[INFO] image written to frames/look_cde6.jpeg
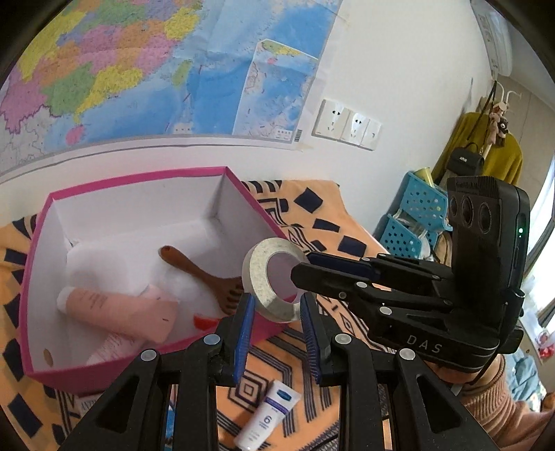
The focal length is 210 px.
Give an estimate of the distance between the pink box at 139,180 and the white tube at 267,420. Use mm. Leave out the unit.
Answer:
333
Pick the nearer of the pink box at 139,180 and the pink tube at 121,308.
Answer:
pink tube
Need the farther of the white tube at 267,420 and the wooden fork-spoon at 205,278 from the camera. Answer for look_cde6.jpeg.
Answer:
wooden fork-spoon
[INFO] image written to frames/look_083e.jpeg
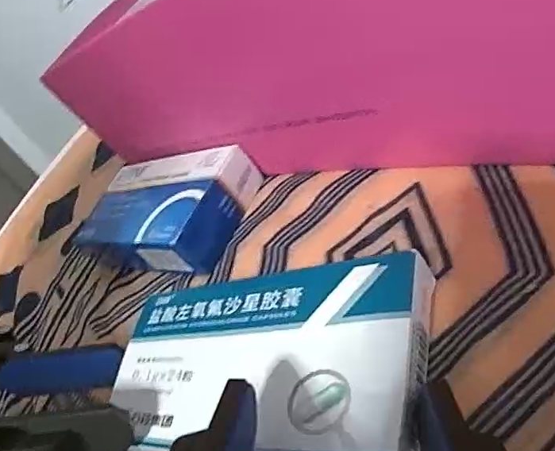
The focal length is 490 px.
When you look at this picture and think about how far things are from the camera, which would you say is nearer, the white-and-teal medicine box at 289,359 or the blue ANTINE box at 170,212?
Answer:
white-and-teal medicine box
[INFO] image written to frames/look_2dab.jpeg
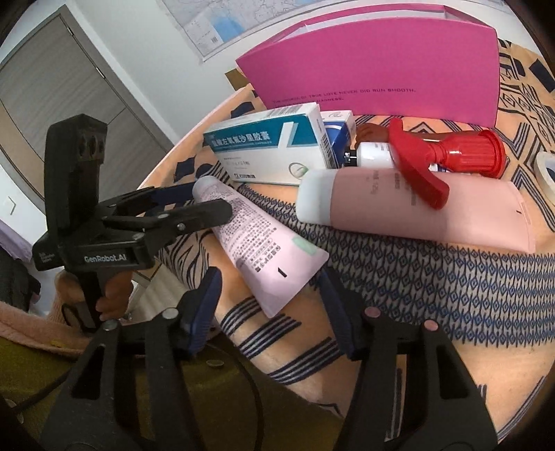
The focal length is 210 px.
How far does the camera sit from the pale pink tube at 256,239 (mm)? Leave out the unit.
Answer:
141
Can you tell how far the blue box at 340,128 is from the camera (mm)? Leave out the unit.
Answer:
161
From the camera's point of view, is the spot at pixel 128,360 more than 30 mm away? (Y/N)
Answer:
Y
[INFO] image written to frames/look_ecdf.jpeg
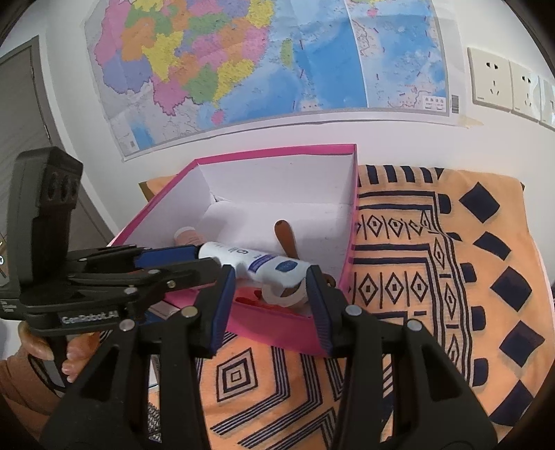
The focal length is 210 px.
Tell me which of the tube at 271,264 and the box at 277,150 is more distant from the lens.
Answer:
box
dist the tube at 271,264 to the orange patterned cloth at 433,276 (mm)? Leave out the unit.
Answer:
209
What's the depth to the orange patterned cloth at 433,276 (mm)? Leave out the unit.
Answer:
191
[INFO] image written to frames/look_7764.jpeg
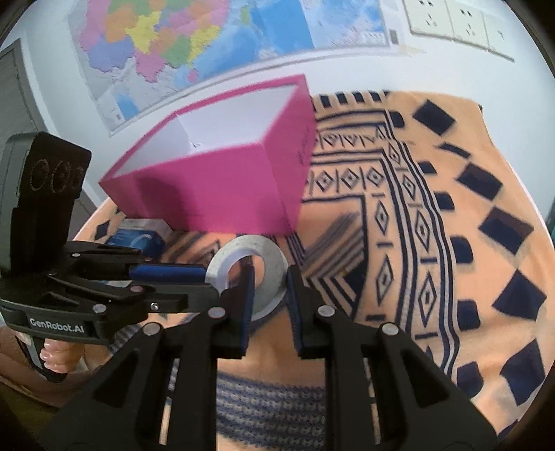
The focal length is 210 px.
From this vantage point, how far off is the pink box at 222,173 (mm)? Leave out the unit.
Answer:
171
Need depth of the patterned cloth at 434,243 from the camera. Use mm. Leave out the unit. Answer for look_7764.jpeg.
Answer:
149
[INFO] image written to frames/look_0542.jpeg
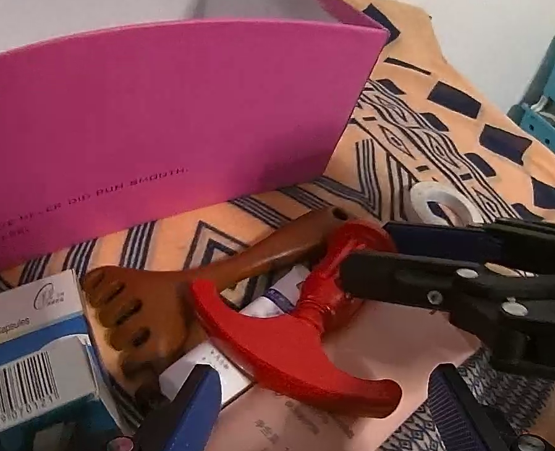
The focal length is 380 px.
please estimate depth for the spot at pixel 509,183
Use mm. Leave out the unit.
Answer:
302
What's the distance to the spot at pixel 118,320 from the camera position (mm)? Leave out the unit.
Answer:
143
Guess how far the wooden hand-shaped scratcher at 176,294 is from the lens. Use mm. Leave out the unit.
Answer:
151
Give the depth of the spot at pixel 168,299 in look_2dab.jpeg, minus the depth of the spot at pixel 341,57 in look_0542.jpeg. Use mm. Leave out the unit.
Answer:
907
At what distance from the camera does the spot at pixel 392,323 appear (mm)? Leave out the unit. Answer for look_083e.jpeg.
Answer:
125
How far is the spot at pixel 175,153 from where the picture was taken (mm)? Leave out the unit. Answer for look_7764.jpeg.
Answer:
412
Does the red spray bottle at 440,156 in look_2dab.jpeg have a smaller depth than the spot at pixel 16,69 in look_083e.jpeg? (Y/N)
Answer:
Y
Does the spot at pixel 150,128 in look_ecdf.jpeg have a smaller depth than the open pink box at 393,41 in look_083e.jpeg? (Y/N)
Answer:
N
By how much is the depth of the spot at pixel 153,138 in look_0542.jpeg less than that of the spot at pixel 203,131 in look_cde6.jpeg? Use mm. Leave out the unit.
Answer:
147
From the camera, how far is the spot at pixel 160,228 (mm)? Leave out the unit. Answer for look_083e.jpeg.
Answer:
217
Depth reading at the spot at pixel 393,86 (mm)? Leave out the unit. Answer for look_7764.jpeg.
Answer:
271
